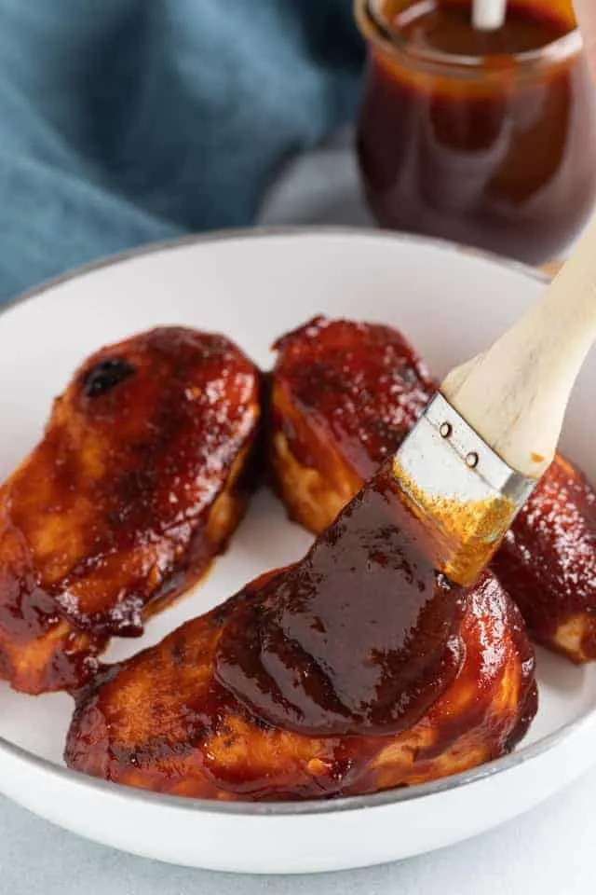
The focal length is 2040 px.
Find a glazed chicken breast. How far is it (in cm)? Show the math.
Pixel: (318, 680)
Edge pixels: (69, 743), (523, 627)
Apparent size = √((523 − 69)² + (743 − 627)²) = 469 px
Real size ≈ 14.1 cm
Distance = focal length × real size / apparent size = 2040 × 14.1 / 469 = 61.3 cm
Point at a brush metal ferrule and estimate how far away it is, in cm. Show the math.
Pixel: (456, 491)
Edge pixels: (432, 398), (477, 577)
Apparent size = √((477 − 432)² + (577 − 398)²) = 185 px
Real size ≈ 5.2 cm
Distance = focal length × real size / apparent size = 2040 × 5.2 / 185 = 57.3 cm
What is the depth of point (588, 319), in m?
0.537
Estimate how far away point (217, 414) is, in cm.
71.3
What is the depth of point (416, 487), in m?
0.580
